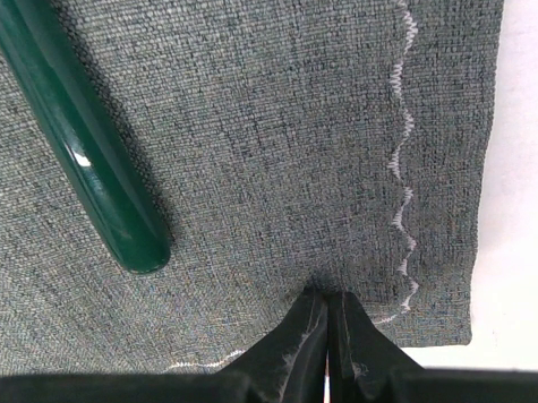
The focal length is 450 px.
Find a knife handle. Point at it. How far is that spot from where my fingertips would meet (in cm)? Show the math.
Where the fingertips would meet: pixel (328, 300), depth ≈ 14.9 cm
Knife handle: pixel (73, 123), depth ≈ 9.7 cm
Forward = object depth − fingertip depth = 9.7 − 14.9 = -5.2 cm
Right of the fingertips ≈ -5.5 cm
Down from the fingertips ≈ -4.5 cm
Straight-line distance = √(forward² + right² + down²) = √((-5.2)² + (-5.5)² + (-4.5)²) = 8.8 cm
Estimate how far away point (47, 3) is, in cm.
8.7
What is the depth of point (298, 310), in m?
0.118
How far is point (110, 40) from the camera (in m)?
0.095
